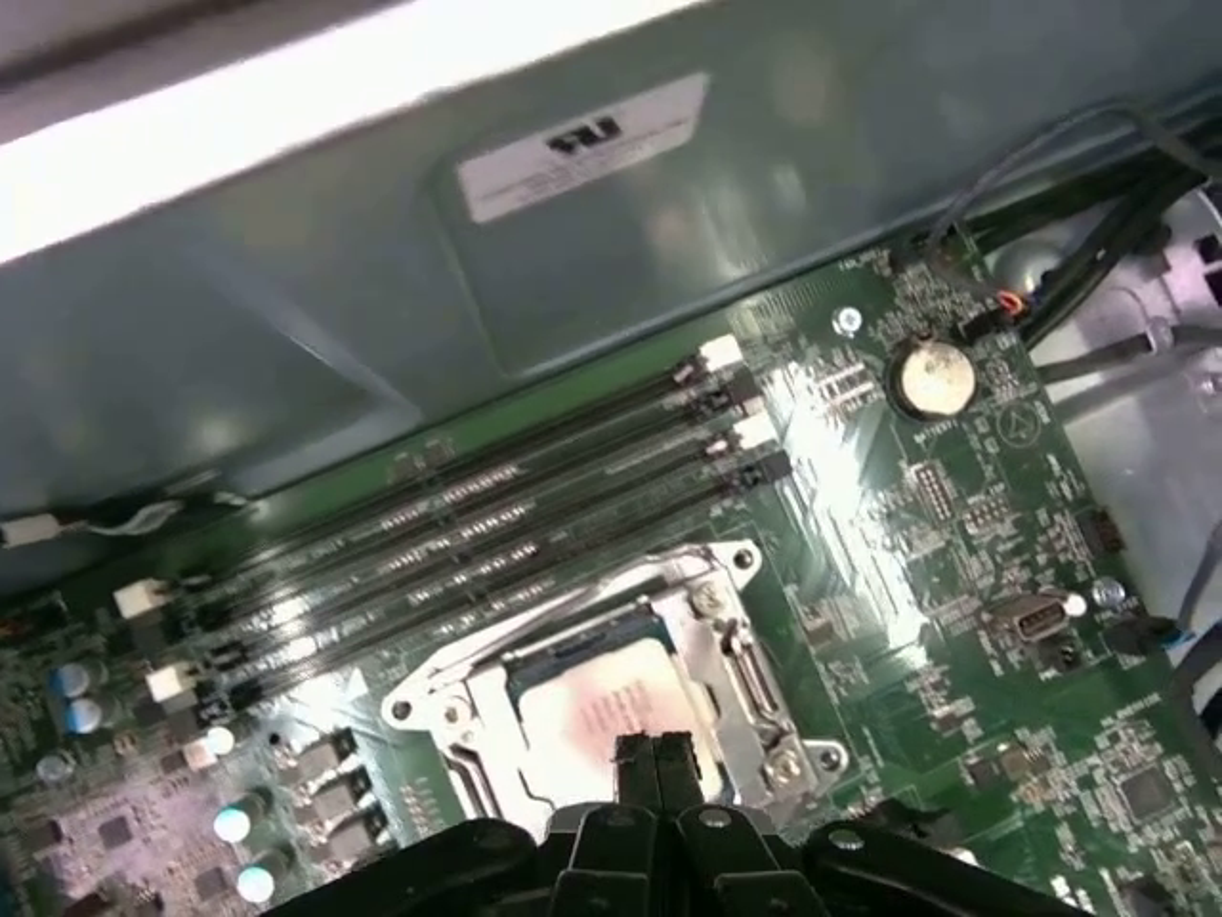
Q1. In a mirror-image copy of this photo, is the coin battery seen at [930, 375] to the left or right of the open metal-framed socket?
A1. left

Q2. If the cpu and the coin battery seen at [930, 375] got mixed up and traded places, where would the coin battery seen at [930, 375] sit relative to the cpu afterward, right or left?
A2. left

